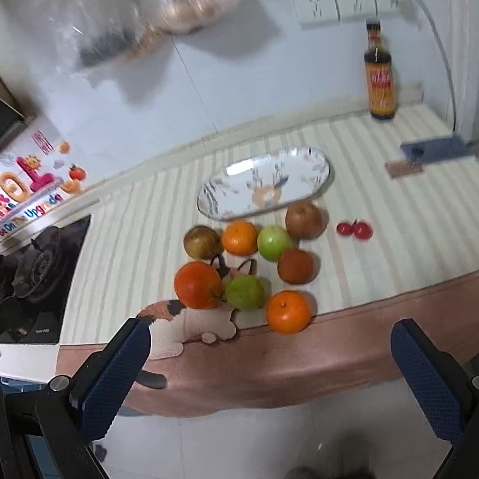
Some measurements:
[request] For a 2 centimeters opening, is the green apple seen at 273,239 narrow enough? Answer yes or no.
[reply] No
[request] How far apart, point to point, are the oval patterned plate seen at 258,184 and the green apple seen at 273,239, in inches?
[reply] They're about 7.5 inches apart.
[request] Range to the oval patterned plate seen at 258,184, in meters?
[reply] Maybe 0.596 meters.
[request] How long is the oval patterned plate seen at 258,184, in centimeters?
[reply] Roughly 28.0 centimeters.
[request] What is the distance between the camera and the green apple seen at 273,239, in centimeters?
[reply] Roughly 44.6 centimeters.
